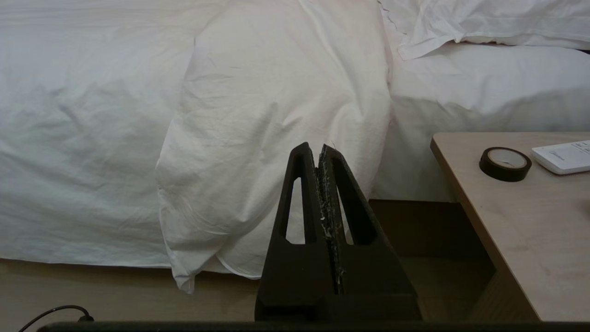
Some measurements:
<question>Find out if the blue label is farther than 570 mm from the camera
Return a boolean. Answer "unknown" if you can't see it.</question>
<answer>unknown</answer>
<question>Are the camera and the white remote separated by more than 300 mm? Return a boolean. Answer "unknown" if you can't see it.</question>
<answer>True</answer>
